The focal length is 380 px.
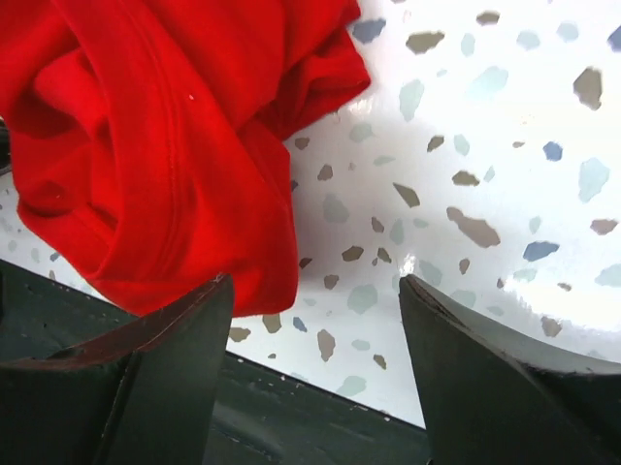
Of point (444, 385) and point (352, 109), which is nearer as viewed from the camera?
point (444, 385)

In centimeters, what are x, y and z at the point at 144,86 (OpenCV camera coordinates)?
(-6.5, -5.6, 14.0)

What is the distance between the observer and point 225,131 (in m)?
0.151

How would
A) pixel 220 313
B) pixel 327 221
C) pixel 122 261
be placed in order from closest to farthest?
pixel 220 313
pixel 122 261
pixel 327 221

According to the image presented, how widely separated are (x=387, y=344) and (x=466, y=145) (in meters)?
0.122

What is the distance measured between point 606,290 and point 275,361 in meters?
0.196

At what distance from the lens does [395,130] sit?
0.212m

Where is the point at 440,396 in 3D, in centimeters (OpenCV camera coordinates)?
(3.3, 4.3, 10.2)

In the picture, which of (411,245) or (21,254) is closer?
(411,245)

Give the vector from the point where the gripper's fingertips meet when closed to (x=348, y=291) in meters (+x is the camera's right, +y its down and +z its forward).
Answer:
(0.020, 0.014, 0.085)

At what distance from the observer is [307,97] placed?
0.212 metres

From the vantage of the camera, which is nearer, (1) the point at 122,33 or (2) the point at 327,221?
(1) the point at 122,33

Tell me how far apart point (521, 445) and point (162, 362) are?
7.2 cm

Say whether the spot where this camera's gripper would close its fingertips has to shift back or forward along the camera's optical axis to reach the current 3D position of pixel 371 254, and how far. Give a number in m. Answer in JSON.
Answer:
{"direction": "forward", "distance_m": 0.077}

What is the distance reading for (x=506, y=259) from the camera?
0.198 metres

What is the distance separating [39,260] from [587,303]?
0.423m

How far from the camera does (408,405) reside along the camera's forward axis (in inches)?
8.99

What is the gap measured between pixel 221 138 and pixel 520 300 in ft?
0.551

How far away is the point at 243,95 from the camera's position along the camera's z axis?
0.525 feet

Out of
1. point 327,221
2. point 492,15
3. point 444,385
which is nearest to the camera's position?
point 444,385

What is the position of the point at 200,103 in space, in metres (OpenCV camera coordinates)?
(-0.045, -0.052, 0.146)

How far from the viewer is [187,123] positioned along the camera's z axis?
0.145m

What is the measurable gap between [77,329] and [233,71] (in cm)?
29.5

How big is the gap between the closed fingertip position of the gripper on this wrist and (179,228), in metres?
0.060

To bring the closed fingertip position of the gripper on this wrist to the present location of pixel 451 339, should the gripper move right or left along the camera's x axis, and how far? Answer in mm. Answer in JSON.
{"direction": "right", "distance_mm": 34}

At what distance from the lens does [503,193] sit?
0.641 feet

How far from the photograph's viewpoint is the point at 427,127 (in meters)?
0.205
